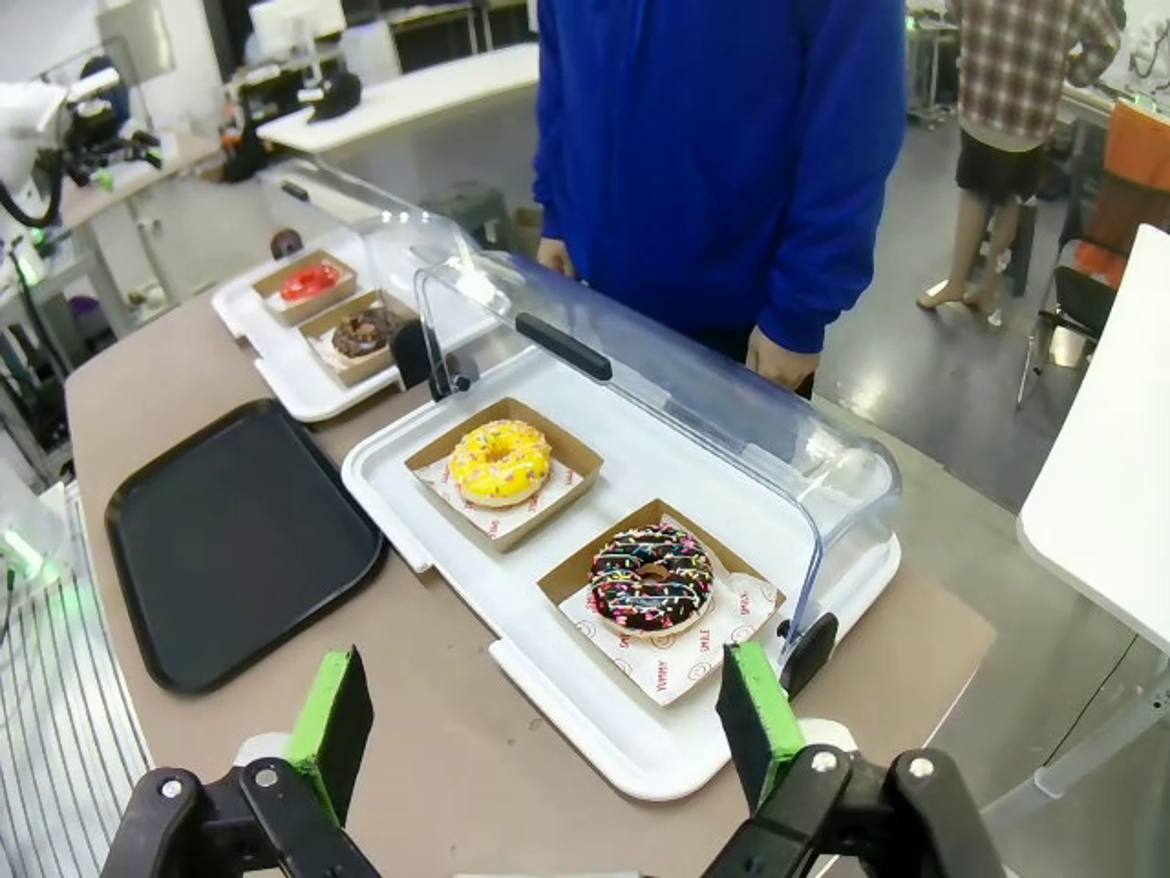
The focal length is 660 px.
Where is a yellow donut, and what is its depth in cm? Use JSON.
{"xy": [501, 458], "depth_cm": 59.9}
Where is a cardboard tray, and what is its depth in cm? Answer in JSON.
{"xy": [571, 449], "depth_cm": 60.0}
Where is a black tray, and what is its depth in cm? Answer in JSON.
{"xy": [242, 540], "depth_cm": 59.2}
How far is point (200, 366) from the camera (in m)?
0.825
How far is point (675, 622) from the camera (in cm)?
45.9
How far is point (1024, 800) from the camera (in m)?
0.702
